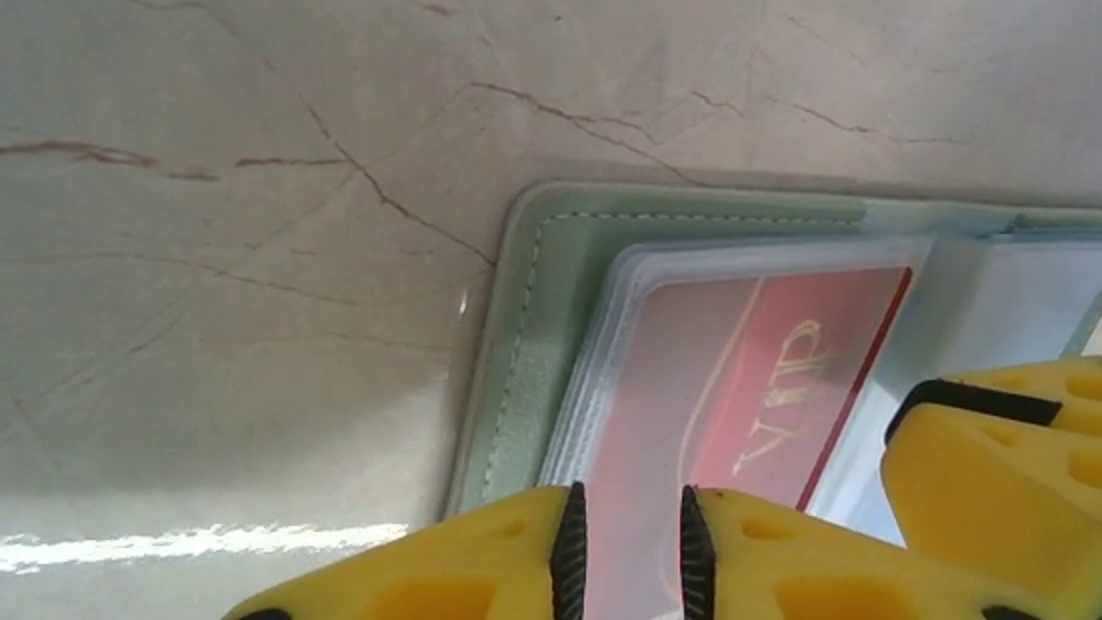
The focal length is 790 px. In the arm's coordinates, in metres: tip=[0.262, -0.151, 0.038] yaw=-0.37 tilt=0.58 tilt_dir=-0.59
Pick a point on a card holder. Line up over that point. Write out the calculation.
Card holder: pixel (515, 351)
Going straight down, the gripper lands at: (563, 433)
Offset right in the image ≈ -0.003 m
Offset up in the image ≈ 0.012 m
Image right, in the arm's axes = (cos(yaw), sin(yaw)) = (cos(-0.37), sin(-0.37)) = (0.932, -0.362)
Image up, in the arm's axes = (-sin(yaw), cos(yaw)) = (0.362, 0.932)
Move = offset right * image right + offset up * image up = -0.003 * (0.932, -0.362) + 0.012 * (0.362, 0.932) = (0.002, 0.012) m
New position = tip + move = (0.262, -0.151) + (0.002, 0.012) = (0.264, -0.139) m
Distance to move = sqrt(0.002^2 + 0.012^2) = 0.012 m
Lined up already (within 0.02 m)? 0.012 < 0.02, so yes
